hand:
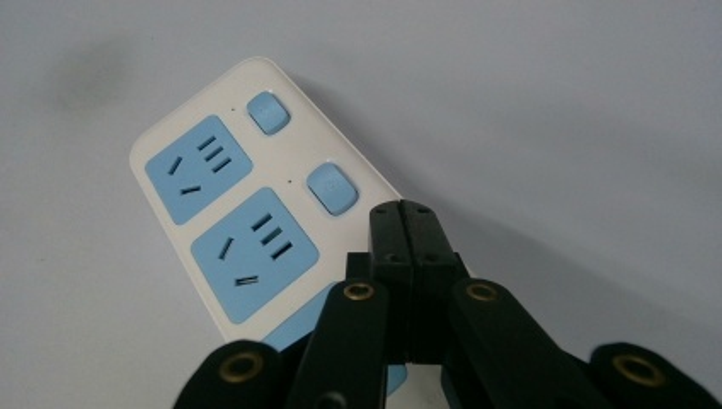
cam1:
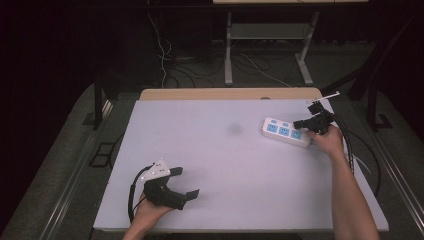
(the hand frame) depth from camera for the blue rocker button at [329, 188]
roughly 121 mm
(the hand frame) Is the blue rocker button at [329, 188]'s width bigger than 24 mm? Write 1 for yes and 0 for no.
0
